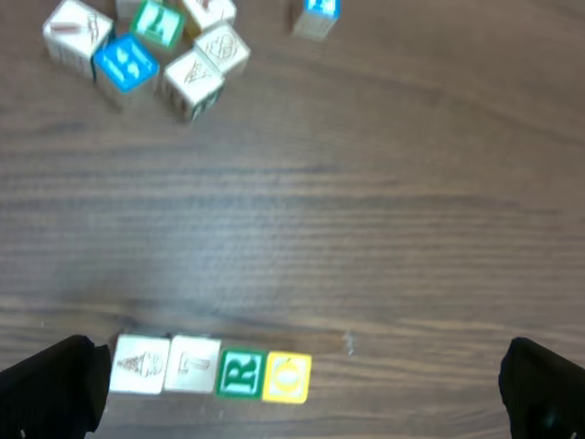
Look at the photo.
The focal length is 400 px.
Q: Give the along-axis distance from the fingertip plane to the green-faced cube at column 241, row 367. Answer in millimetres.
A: 109 millimetres
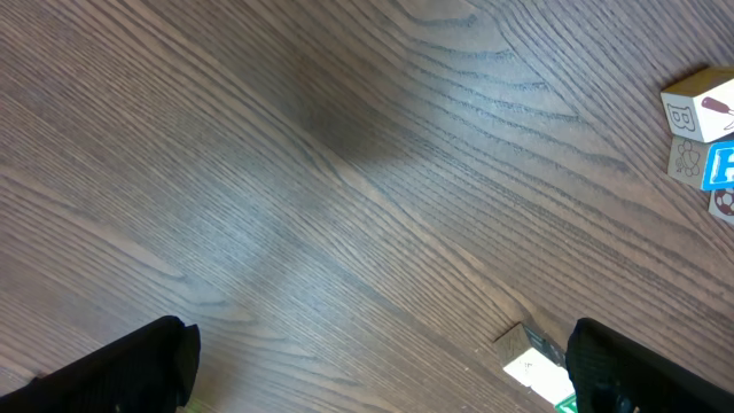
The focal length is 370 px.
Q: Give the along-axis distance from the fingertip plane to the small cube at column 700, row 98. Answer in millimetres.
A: 142 millimetres
